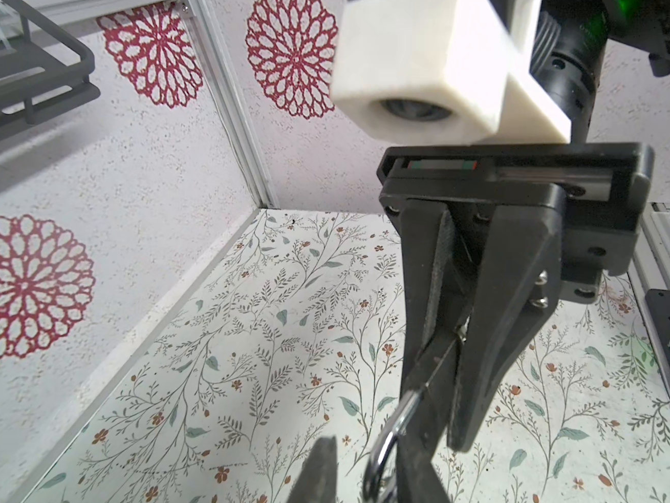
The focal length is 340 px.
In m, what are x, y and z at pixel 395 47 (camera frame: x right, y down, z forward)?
(0.012, -0.036, 0.065)

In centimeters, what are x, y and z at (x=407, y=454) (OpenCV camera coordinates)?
(1.7, 4.3, 7.6)

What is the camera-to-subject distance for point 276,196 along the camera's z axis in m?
0.884

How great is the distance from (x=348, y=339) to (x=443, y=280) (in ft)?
1.260

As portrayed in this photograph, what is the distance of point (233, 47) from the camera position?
69.0 centimetres

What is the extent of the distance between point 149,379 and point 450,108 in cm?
58.7

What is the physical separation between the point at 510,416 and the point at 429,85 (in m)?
0.415

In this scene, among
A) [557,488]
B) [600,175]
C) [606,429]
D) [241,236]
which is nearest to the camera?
[600,175]

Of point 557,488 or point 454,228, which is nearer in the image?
point 454,228

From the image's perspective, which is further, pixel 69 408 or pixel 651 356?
pixel 69 408

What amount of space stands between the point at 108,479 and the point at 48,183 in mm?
364

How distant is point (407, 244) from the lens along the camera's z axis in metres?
0.134

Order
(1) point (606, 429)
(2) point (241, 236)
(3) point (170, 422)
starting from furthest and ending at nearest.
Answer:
(2) point (241, 236)
(3) point (170, 422)
(1) point (606, 429)

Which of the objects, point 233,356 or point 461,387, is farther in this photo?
point 233,356

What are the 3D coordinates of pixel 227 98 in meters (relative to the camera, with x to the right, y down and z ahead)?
(-0.217, -0.295, 0.740)

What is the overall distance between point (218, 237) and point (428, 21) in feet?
2.514

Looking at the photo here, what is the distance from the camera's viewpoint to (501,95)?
74 millimetres

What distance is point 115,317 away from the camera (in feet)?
1.951

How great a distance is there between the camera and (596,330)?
0.421 meters

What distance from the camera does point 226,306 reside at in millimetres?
614

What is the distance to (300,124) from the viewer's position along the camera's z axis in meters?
0.739

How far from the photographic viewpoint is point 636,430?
0.331 m

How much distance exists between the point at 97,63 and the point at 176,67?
5.63 inches
